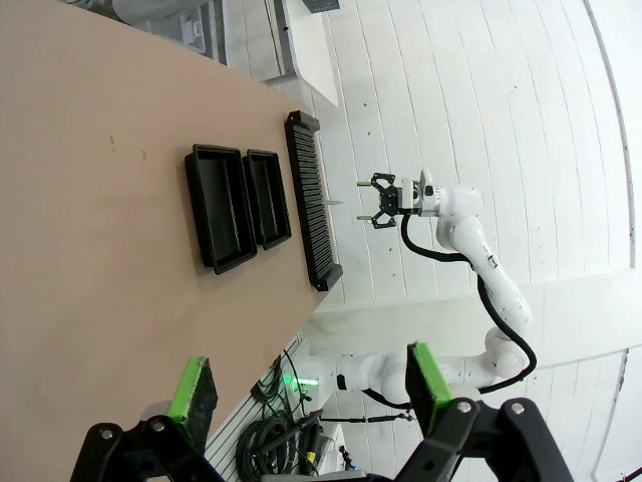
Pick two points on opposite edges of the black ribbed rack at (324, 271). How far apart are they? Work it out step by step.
Actual size ≈ 47.9 cm
Edges: (299, 110), (327, 290)
Apparent size = √((327 − 299)² + (290 − 110)²) = 182 px
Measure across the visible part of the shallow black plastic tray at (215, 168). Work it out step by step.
Actual size ≈ 19.0 cm
Edges: (210, 146), (231, 268)
Apparent size = √((231 − 210)² + (268 − 146)²) = 124 px
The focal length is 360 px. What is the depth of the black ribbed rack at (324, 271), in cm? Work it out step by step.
Distance from the camera = focal length × actual size / apparent size = 360 × 47.9 / 182 = 94.7 cm
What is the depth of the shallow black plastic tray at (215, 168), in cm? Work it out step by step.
Distance from the camera = focal length × actual size / apparent size = 360 × 19.0 / 124 = 55.2 cm
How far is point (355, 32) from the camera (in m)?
1.945
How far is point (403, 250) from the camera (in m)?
2.088
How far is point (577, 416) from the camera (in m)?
1.891
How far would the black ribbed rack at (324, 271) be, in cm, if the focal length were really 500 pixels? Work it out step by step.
Distance from the camera = focal length × actual size / apparent size = 500 × 47.9 / 182 = 131.6 cm
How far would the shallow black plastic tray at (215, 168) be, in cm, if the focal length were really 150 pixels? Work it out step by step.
Distance from the camera = focal length × actual size / apparent size = 150 × 19.0 / 124 = 23.0 cm
